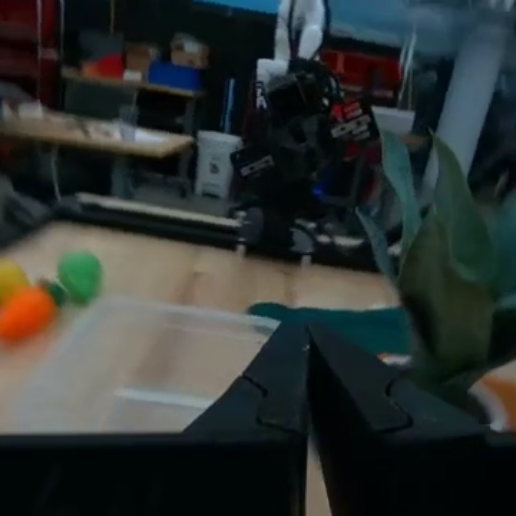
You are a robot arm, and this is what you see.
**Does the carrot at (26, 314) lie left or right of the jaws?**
left

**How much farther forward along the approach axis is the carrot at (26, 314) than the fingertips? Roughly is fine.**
29 centimeters

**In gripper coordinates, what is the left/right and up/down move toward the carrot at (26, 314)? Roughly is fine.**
left 23 centimeters; down 14 centimeters

